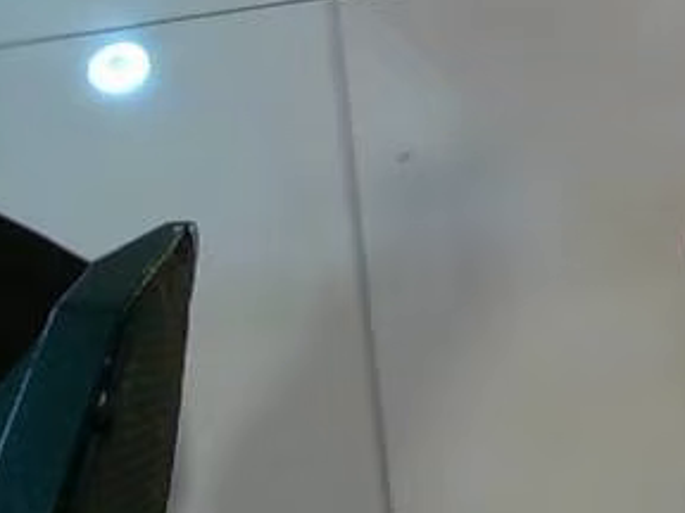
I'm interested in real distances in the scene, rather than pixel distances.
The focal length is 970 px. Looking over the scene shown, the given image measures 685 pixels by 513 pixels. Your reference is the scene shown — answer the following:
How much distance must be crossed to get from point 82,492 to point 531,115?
2.804ft

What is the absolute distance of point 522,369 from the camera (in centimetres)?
81.8

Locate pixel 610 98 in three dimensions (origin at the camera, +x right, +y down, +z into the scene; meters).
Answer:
(0.252, -0.149, 0.887)

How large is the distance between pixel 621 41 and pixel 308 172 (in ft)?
1.081

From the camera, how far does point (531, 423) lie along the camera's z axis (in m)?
0.804

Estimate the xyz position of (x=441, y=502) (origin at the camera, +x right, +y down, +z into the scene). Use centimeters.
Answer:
(7.9, 19.1, 79.3)

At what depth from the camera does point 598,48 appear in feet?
2.988

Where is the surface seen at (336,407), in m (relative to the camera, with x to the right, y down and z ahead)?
(-0.004, 0.122, 0.826)

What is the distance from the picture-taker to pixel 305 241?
0.876 meters

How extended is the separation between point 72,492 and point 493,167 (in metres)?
0.827

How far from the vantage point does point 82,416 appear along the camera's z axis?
0.077m

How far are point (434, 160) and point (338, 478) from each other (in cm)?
29.2

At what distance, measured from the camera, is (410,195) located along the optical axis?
34.63 inches

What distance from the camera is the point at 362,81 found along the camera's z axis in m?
0.929

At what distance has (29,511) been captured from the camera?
2.80 inches

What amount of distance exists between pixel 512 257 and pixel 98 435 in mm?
788

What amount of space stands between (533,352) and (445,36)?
12.81 inches

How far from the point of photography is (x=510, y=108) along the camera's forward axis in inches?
35.38
